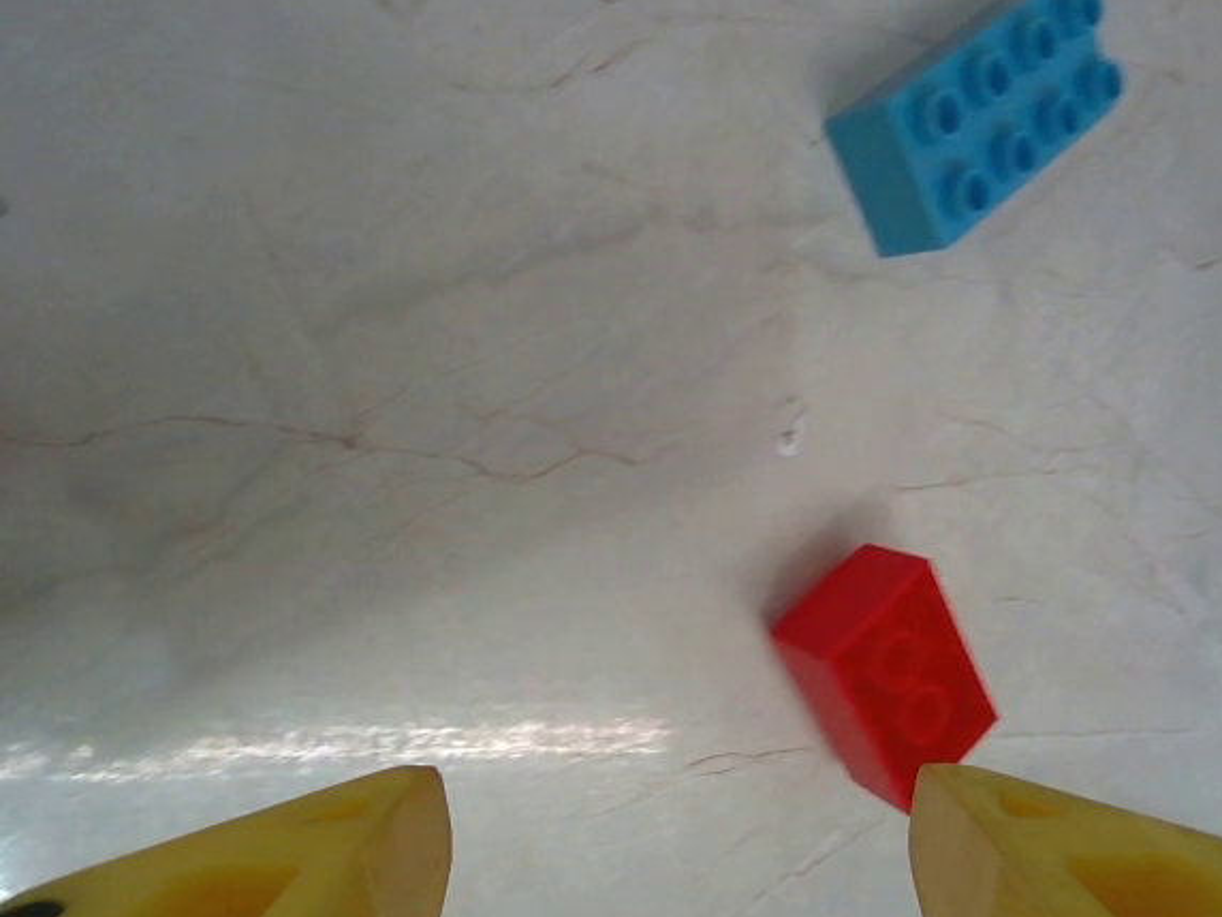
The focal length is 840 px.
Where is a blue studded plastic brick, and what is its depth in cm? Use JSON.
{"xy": [966, 122], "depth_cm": 16.0}
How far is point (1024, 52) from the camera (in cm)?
16.7
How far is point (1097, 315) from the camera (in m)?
0.224
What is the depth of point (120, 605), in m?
0.121
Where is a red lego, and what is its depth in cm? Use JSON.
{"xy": [870, 646], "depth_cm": 16.8}
